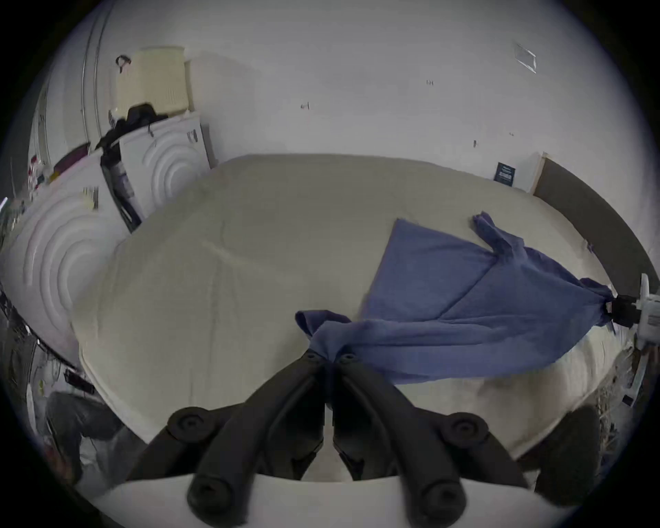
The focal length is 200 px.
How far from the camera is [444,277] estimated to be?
260mm

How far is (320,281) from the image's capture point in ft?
0.879

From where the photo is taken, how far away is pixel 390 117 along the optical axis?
0.843 meters

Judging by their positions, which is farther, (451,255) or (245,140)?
(245,140)

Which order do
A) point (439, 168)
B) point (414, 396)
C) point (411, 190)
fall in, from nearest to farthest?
point (414, 396) < point (411, 190) < point (439, 168)

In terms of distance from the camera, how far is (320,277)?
27.2 cm

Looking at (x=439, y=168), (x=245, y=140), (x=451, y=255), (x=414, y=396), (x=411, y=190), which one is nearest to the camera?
(x=414, y=396)

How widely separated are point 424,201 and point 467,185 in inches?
12.50

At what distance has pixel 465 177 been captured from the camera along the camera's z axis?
0.615m

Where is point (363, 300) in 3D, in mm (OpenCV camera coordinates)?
(41, 45, 241)

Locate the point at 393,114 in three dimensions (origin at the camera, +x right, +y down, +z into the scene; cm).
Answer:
(34.4, -82.7, 82.8)

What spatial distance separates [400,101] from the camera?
0.764 metres

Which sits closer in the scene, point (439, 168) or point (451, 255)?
point (451, 255)

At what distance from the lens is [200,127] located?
778mm

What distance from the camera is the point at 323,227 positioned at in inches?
13.66

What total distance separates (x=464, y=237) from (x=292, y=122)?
1079mm

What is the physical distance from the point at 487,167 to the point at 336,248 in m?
1.363

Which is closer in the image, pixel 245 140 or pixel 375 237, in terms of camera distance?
pixel 375 237

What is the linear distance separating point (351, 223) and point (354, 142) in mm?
897

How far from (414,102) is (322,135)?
0.559 metres

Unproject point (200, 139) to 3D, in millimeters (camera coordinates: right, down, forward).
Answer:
(-750, -724, 811)

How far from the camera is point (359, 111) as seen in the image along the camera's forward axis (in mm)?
842

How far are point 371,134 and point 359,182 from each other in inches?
27.45
